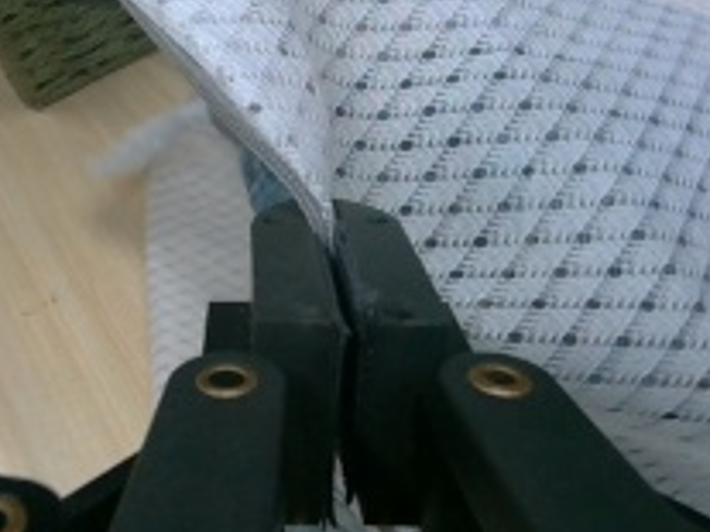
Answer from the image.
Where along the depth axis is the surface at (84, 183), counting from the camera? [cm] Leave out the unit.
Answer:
29.7
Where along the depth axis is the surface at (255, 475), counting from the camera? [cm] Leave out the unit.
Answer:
6.1
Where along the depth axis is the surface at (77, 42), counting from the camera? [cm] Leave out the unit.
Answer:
30.2
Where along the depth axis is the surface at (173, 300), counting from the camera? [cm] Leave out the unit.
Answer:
26.2
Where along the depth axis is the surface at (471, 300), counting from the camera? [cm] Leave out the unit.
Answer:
15.9
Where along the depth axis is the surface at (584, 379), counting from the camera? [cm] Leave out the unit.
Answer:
16.2
